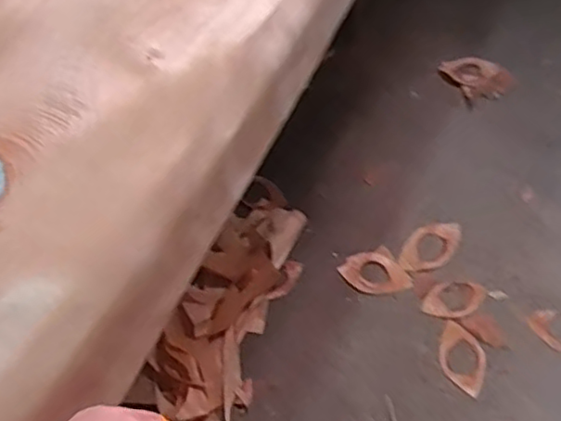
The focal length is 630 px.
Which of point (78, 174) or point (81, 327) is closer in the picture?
point (81, 327)

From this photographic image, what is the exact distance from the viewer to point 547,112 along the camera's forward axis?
5.539 ft

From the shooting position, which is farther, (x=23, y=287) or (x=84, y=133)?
(x=84, y=133)

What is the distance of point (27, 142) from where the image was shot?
830 mm

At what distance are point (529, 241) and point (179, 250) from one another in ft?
3.319

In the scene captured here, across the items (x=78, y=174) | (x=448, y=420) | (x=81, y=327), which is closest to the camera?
(x=81, y=327)

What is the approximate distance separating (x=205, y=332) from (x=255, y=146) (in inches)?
23.16

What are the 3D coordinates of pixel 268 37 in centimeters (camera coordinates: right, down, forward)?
(-1.8, -25.5, 93.4)

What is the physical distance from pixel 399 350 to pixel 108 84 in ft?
2.959

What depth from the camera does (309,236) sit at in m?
1.585

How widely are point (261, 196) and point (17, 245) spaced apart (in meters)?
0.917

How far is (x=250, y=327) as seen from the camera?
1.463m

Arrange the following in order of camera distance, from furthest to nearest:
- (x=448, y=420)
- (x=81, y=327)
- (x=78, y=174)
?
(x=448, y=420) → (x=78, y=174) → (x=81, y=327)

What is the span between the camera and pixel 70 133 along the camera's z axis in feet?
2.726

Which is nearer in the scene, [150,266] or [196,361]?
[150,266]

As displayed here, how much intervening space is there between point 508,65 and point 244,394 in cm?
118.1

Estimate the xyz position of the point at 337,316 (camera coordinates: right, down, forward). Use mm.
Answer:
(135, 254, 1484)

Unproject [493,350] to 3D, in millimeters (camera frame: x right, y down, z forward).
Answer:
(483, 317, 1410)

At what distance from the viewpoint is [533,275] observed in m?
1.499

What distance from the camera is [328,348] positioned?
1.448 metres

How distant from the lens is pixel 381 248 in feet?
5.061

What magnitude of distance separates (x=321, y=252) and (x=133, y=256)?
2.688ft

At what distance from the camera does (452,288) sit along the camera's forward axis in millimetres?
1484
